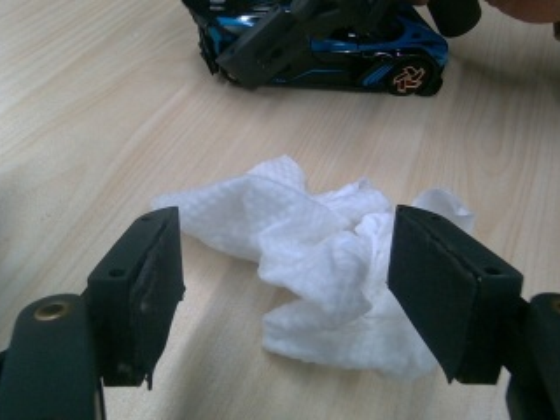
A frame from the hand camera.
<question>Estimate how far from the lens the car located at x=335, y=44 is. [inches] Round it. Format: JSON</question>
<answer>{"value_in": 8}</answer>
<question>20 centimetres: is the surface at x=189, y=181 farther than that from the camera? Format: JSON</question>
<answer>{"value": false}</answer>
